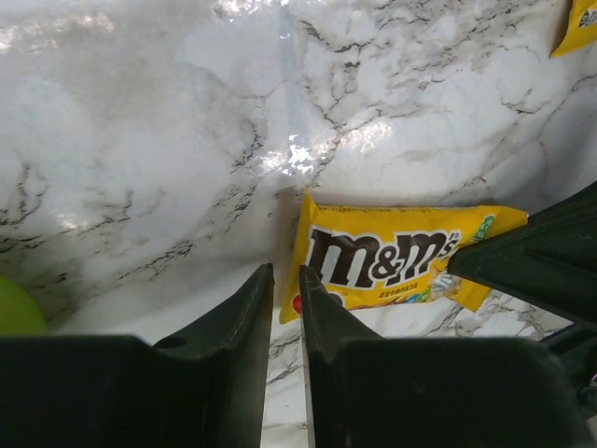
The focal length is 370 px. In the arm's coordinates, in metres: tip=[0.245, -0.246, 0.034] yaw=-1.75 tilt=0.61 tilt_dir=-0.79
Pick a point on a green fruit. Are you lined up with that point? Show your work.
Green fruit: pixel (21, 317)
Going straight down, the gripper lands at: (270, 253)
Error right in the picture ≈ -0.090 m
Error up in the picture ≈ 0.004 m
Picture right, in the arm's axes = (cos(yaw), sin(yaw)) = (cos(-1.75), sin(-1.75)) = (-0.178, -0.984)
Picture up, in the arm's axes = (-sin(yaw), cos(yaw)) = (0.984, -0.178)
Move = error right × picture right + error up × picture up = -0.090 × (-0.178, -0.984) + 0.004 × (0.984, -0.178) = (0.020, 0.088) m
New position = tip + move = (0.245, -0.246) + (0.020, 0.088) = (0.265, -0.158) m
Distance to move = √(0.020² + 0.088²) = 0.090 m
Lined up (within 0.02 m)? 0.090 ≥ 0.02, so no
